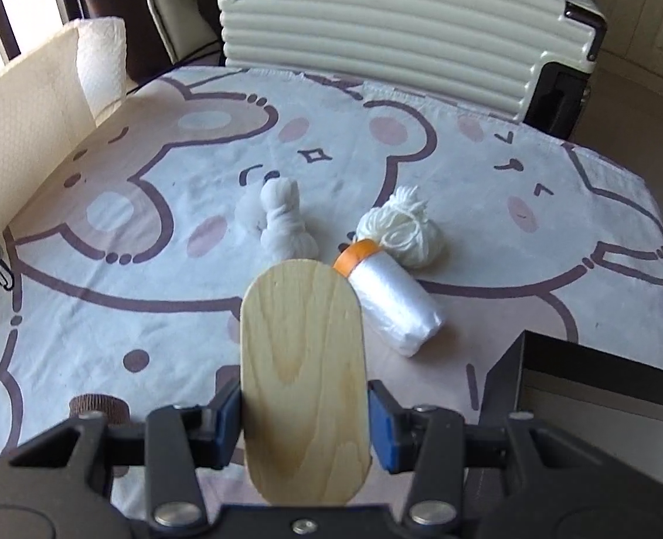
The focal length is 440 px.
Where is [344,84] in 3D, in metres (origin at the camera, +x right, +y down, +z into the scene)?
(0.019, -0.233, 0.517)

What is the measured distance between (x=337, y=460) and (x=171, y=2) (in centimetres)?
60.1

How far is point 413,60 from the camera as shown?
0.485 metres

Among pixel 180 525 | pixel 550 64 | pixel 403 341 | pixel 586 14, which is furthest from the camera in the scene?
pixel 550 64

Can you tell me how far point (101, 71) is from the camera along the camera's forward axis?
458 millimetres

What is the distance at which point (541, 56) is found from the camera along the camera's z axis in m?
0.421

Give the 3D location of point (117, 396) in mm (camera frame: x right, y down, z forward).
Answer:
(-150, 89, 271)

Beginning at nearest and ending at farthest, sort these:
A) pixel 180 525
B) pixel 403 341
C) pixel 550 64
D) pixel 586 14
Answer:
pixel 180 525
pixel 403 341
pixel 586 14
pixel 550 64

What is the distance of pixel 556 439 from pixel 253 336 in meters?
0.090

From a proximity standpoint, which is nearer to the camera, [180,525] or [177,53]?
[180,525]

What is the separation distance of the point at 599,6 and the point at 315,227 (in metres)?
1.213

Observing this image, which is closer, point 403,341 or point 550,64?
point 403,341

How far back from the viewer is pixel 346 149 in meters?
0.451

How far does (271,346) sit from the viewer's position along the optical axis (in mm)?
129

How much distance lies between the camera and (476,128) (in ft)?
1.570

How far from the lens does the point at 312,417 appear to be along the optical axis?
121mm

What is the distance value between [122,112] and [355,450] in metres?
0.559

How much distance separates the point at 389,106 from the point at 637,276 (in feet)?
1.114

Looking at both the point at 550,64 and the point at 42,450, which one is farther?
the point at 550,64

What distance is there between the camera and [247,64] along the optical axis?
1.816ft

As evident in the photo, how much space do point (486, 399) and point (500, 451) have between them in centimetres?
21.1

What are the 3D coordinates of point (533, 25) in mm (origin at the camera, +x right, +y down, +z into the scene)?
(230, -274, 398)

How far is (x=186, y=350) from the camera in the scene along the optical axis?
0.995 ft
